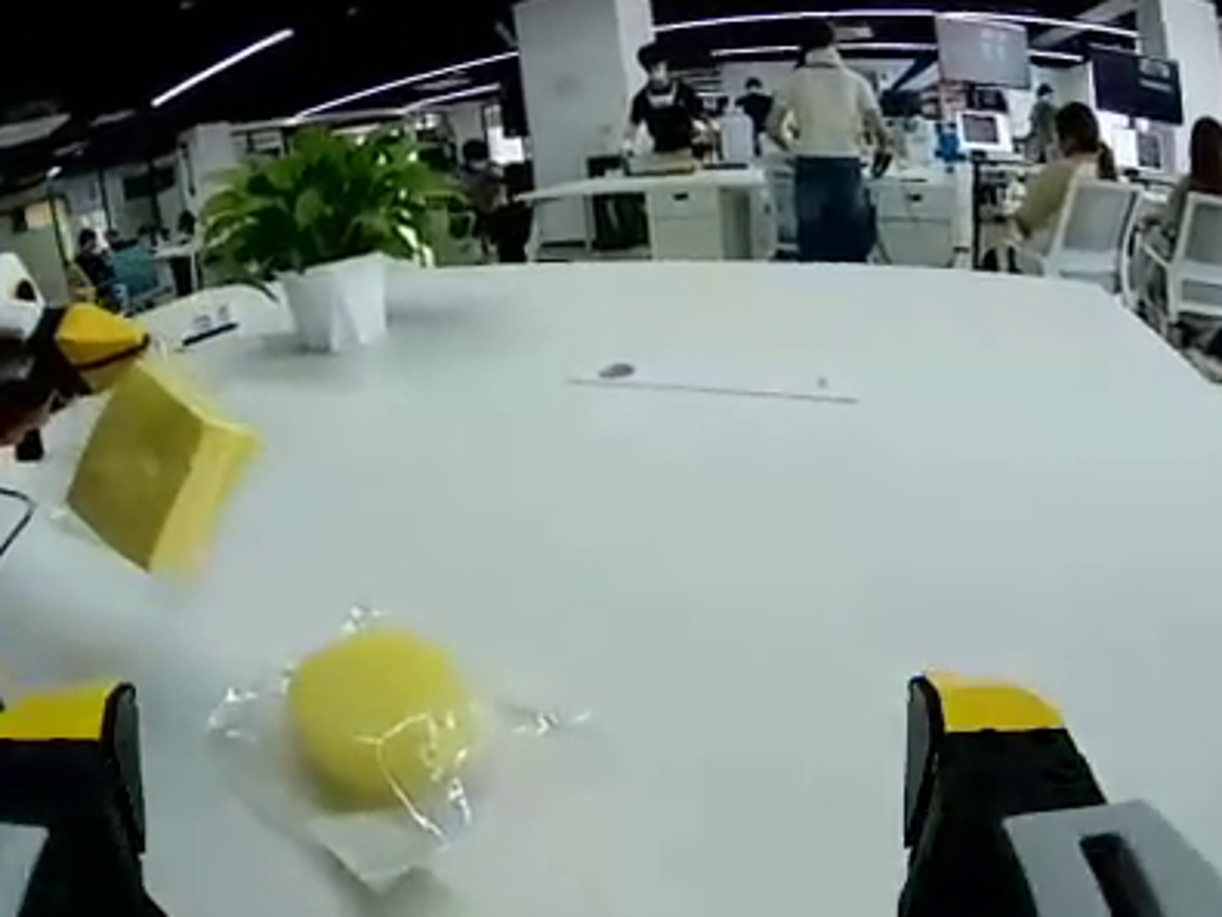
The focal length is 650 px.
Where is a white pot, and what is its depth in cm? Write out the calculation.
Pixel: (337, 301)
Opposite edges: (295, 317), (385, 295)
Size in pixels = √((385 - 295)² + (317 - 295)²) = 93 px
Physical size ≈ 13.6 cm
Depth = focal length × physical size / size in pixels = 650 × 13.6 / 93 = 95.1 cm
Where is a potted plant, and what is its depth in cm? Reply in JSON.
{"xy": [310, 217], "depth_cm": 76.0}
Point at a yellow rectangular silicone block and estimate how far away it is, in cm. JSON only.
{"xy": [165, 461], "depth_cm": 25.0}
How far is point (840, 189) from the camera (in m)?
2.441
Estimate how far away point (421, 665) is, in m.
0.256
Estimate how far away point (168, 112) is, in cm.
557.4
